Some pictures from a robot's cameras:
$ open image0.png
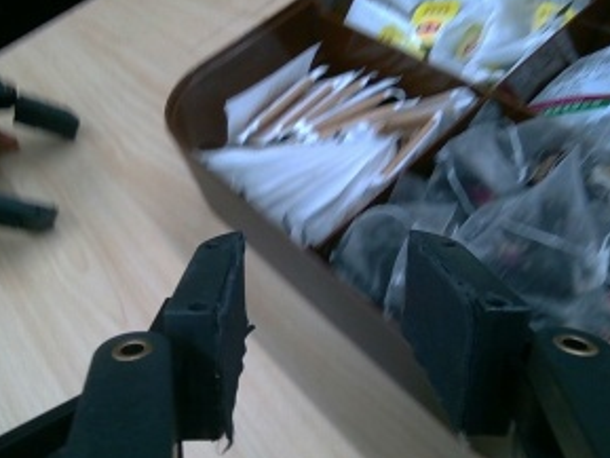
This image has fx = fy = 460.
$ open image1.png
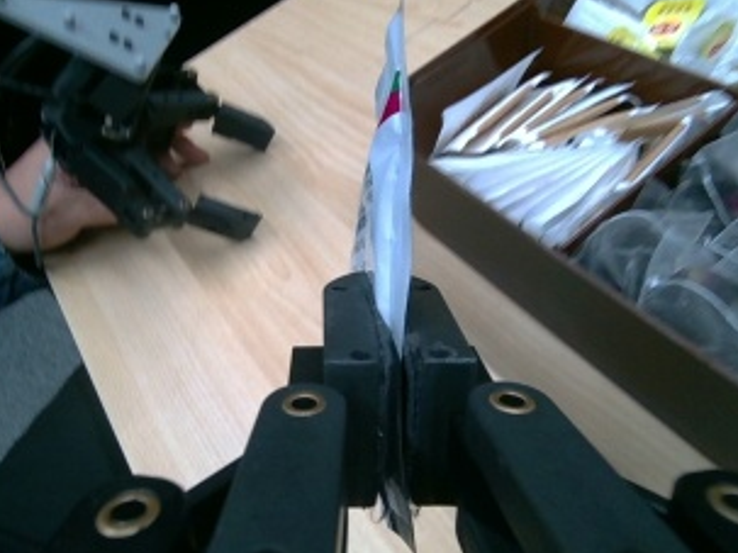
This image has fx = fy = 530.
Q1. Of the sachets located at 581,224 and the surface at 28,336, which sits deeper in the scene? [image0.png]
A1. The surface at 28,336

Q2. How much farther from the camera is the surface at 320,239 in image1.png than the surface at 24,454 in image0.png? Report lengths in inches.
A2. 10.2 inches

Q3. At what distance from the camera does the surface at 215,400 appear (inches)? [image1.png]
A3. Roughly 10.7 inches

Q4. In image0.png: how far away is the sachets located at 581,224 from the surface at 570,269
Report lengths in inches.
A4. Roughly 0.8 inches

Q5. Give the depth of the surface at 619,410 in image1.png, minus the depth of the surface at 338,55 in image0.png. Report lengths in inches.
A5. -1.8 inches

